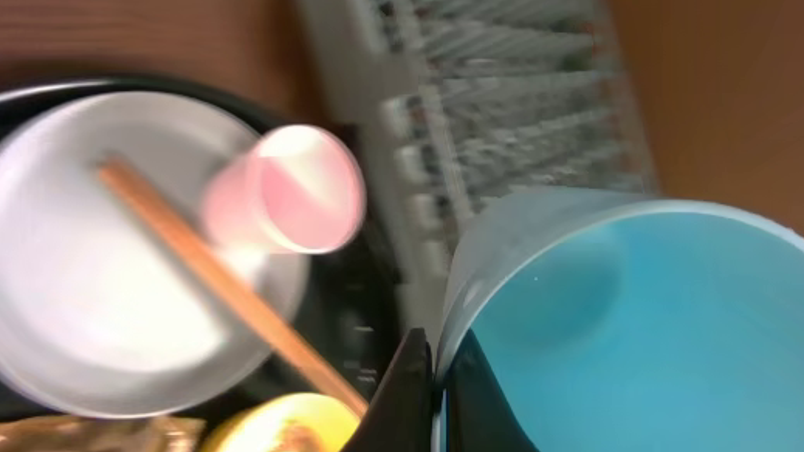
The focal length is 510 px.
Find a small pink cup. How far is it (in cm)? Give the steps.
Pixel: (282, 203)
Endpoints: (208, 189), (363, 189)
Apparent span = 363 - 208 = 155 px
Physical span ~ 9.8 cm
Distance from the camera = focal length * physical span / apparent span = 510 * 9.8 / 155 = 32.2 cm
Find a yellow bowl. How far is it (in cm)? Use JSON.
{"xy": [310, 417], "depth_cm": 33.4}
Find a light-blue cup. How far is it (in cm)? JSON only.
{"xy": [671, 324], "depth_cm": 13.0}
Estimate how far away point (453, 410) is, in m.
0.067
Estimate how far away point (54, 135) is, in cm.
26.9
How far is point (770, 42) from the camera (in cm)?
65.6
